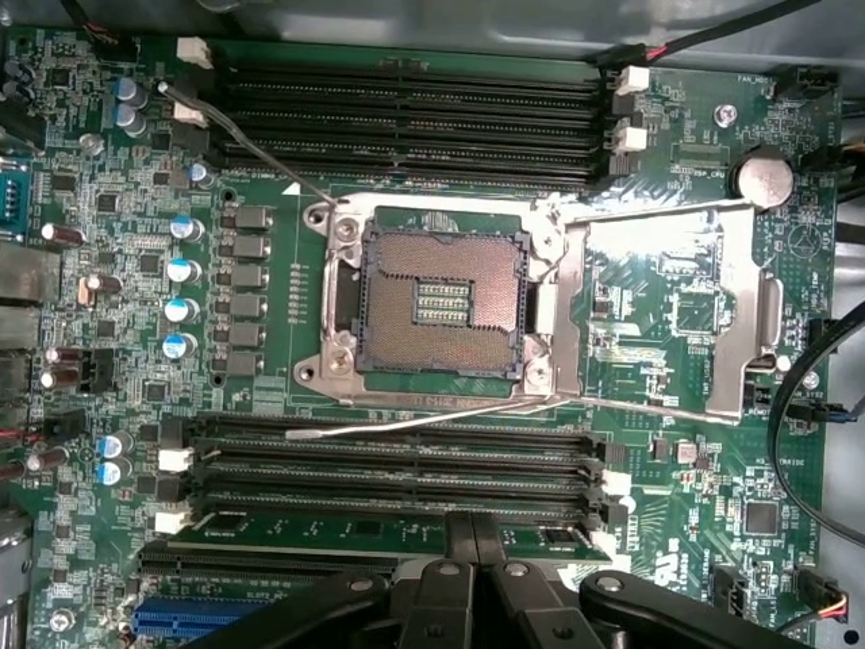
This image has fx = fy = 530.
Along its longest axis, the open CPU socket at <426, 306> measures 14 centimeters.
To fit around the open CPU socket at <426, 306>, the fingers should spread 8 centimeters.
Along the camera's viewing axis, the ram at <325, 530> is 18 centimeters out.
